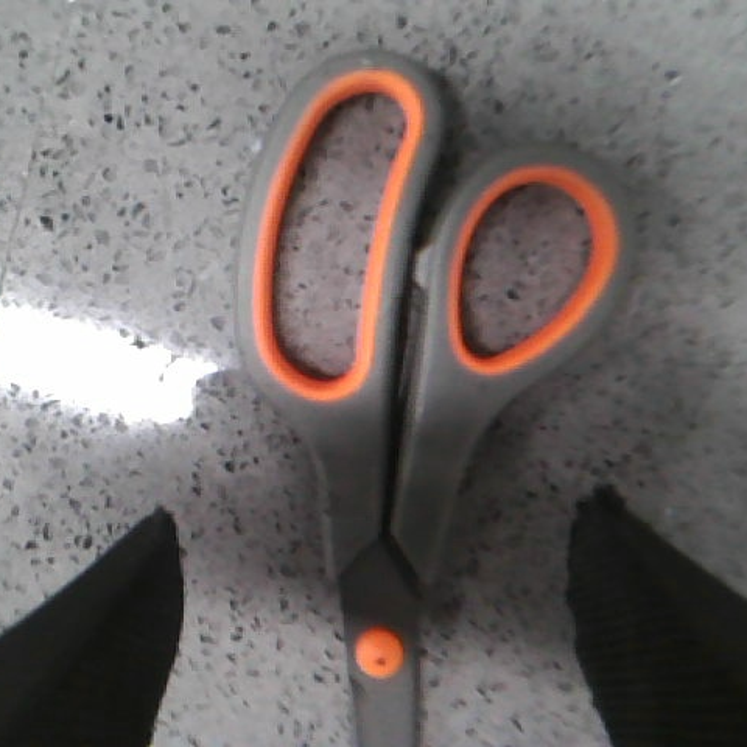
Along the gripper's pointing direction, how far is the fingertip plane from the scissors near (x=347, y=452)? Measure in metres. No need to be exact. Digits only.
0.04

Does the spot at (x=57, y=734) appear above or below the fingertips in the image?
below

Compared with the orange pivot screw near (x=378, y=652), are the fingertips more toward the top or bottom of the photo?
top

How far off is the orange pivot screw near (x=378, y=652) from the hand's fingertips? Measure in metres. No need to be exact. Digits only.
0.05

